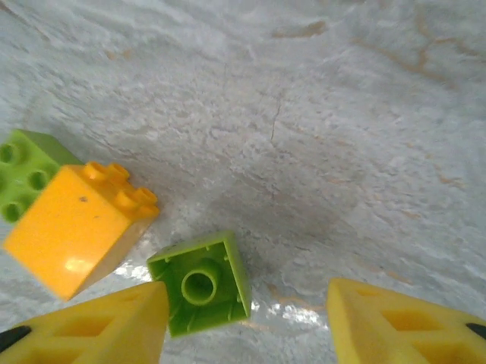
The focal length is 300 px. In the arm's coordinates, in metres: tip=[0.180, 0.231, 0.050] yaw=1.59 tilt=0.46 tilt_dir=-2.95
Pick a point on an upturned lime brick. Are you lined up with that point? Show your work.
Upturned lime brick: at (201, 282)
Where the gripper would land: (254, 263)
Offset right in the image: about -0.021 m
Offset up in the image: about -0.005 m
Image right, in the arm's axes = (cos(yaw), sin(yaw)) = (cos(1.59), sin(1.59)) = (-0.019, 1.000)
Image up, in the arm's axes = (-sin(yaw), cos(yaw)) = (-1.000, -0.019)
Move = offset right * image right + offset up * image up = -0.021 * (-0.019, 1.000) + (-0.005) * (-1.000, -0.019) = (0.005, -0.021) m
Goal = tip + move = (0.180, 0.231) + (0.005, -0.021) = (0.185, 0.210) m
Length of the move = sqrt(0.005^2 + (-0.021)^2) = 0.022 m
Lined up (within 0.02 m)? 0.022 >= 0.02, so no
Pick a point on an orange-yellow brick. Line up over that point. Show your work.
Orange-yellow brick: at (75, 227)
Where the gripper would land: (254, 263)
Offset right in the image: about -0.061 m
Offset up in the image: about 0.021 m
Image right, in the arm's axes = (cos(yaw), sin(yaw)) = (cos(1.59), sin(1.59)) = (-0.019, 1.000)
Image up, in the arm's axes = (-sin(yaw), cos(yaw)) = (-1.000, -0.019)
Move = offset right * image right + offset up * image up = -0.061 * (-0.019, 1.000) + 0.021 * (-1.000, -0.019) = (-0.020, -0.061) m
Goal = tip + move = (0.180, 0.231) + (-0.020, -0.061) = (0.160, 0.170) m
Length of the move = sqrt((-0.020)^2 + (-0.061)^2) = 0.064 m
Lined up before moving (within 0.02 m)? 0.064 >= 0.02, so no
